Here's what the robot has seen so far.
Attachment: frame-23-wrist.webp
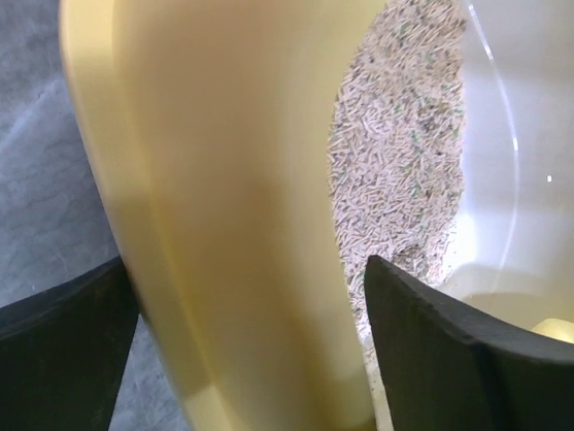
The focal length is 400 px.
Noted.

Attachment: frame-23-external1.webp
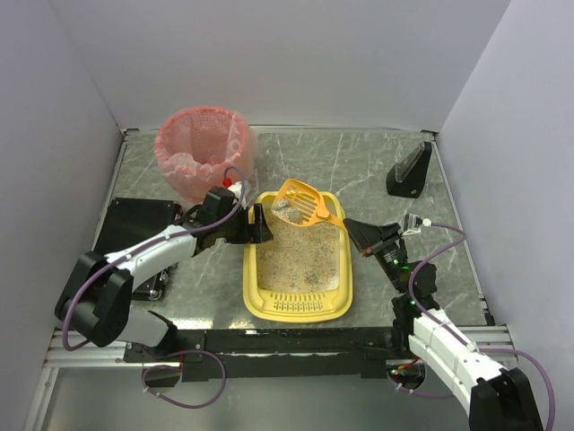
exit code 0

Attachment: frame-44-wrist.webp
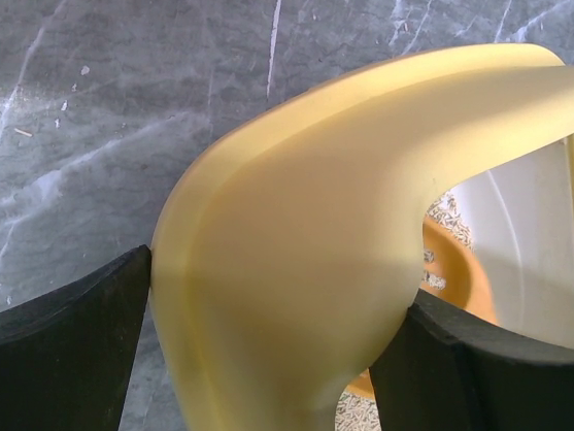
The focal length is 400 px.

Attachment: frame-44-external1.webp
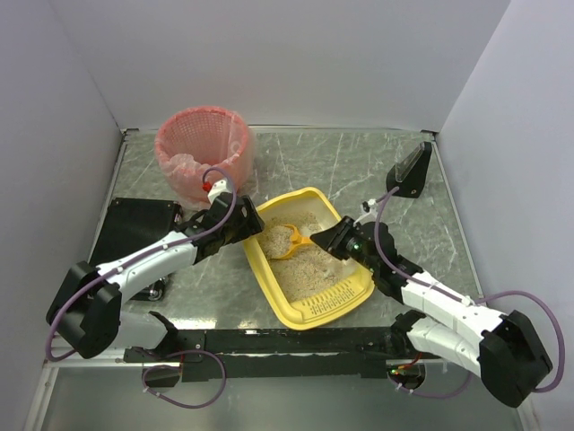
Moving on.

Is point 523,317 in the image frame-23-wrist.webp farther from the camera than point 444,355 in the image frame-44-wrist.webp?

Yes

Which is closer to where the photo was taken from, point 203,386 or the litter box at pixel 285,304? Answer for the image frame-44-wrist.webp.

The litter box at pixel 285,304

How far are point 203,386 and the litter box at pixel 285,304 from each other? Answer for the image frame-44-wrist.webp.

55 millimeters

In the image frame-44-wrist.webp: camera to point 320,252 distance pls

117 millimeters

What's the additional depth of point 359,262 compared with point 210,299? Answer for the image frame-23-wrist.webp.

157 millimeters

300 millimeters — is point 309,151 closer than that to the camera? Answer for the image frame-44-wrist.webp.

Yes

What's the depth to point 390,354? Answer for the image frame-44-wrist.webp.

109 millimeters

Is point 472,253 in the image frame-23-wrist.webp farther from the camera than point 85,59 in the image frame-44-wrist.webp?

Yes

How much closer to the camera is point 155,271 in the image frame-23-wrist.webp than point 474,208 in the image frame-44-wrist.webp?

216 millimeters

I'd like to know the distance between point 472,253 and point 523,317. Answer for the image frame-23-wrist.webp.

61 millimeters

